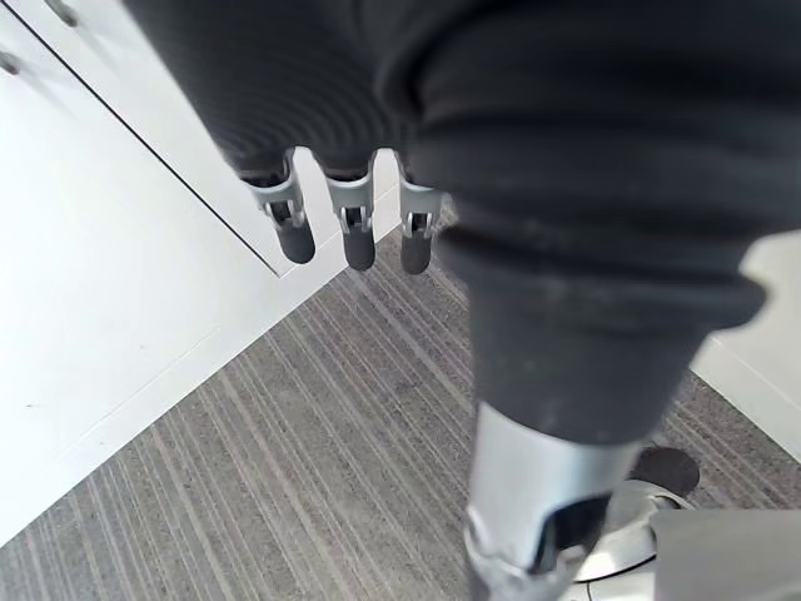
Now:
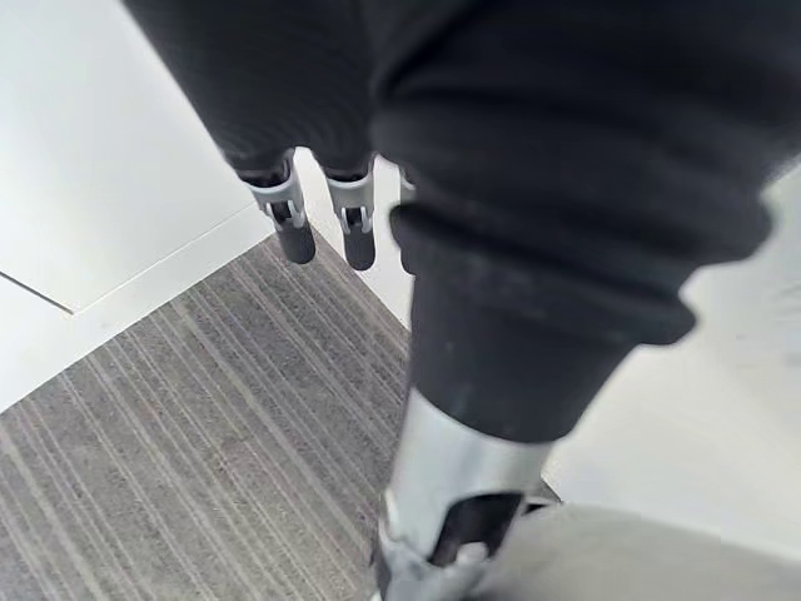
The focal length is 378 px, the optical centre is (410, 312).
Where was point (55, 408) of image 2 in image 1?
[263, 360]
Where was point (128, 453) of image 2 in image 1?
[319, 397]
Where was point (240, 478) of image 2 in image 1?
[414, 420]
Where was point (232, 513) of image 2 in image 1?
[408, 451]
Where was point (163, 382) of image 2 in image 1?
[342, 337]
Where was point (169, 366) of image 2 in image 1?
[346, 323]
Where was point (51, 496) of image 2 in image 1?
[263, 430]
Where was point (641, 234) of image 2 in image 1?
on the gripper
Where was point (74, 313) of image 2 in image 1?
[277, 278]
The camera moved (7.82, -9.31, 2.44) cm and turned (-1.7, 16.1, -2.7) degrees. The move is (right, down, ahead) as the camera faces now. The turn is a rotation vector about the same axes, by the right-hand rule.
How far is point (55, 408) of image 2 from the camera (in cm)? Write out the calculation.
Same point in image 1: (263, 360)
Lens distortion: small
Without the rotation = (263, 360) rotated by (1.7, -16.1, 2.7) degrees = (120, 345)
Disparity in x = 120 − 55 = 65 px
Pixels from centre = 120 − 410 = -290 px
Depth = (focal length × move right − pixels from centre × move ahead) ÷ disparity = (378 × 7.82 − (-290) × 2.44) ÷ 65 = (2955.96 − (-707.6)) ÷ 65 = 3663.56 ÷ 65 = 56.4 cm
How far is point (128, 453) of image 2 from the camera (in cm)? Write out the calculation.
Same point in image 1: (319, 397)
Lens distortion: small
Without the rotation = (319, 397) rotated by (1.7, -16.1, 2.7) degrees = (192, 387)
Disparity in y = 387 − 453 = -66 px
Pixels from centre = 387 − 312 = 75 px
Depth = (focal length × move down − pixels from centre × move ahead) ÷ disparity = (378 × (-9.31) − 75 × 2.44) ÷ (-66) = (-3519.18 − 183) ÷ (-66) = -3702.18 ÷ (-66) = 56.1 cm
